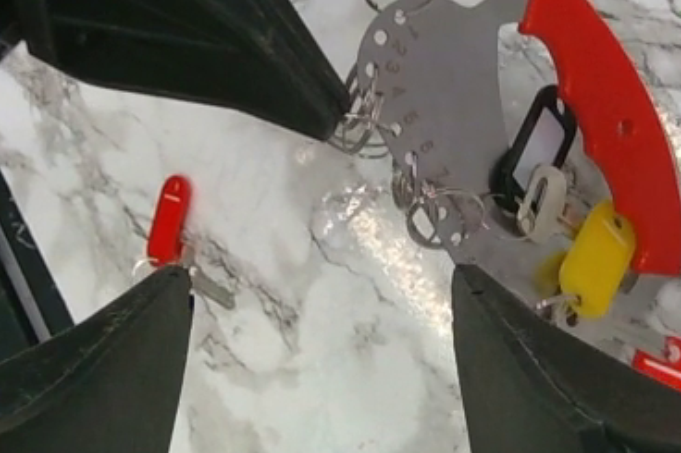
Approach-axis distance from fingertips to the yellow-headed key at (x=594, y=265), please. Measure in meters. 0.048 meters.
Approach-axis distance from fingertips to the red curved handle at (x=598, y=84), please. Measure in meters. 0.088 meters.
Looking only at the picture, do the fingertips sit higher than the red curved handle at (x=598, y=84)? No.
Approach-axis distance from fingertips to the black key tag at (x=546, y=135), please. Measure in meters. 0.077 meters.
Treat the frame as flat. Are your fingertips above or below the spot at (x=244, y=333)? Above.
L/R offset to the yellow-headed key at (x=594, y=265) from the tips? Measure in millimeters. Right 86 millimeters.
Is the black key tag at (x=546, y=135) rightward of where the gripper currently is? Yes.
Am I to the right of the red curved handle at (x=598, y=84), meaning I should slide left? No.
